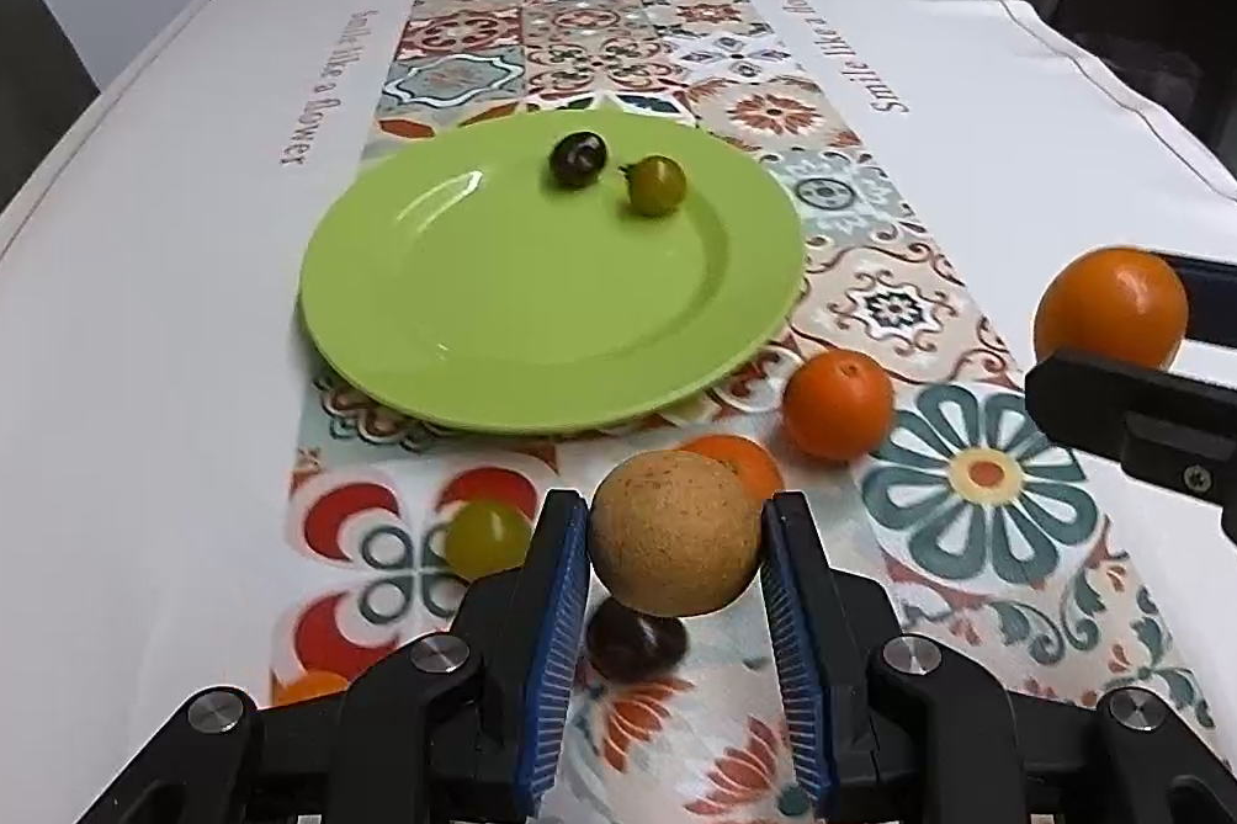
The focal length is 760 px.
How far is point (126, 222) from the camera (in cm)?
37.3
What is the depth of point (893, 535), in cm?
24.2
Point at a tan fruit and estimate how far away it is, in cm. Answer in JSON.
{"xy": [678, 532], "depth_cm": 10.9}
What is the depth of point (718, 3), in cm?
61.5
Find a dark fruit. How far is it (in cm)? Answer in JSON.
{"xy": [637, 643], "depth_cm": 19.3}
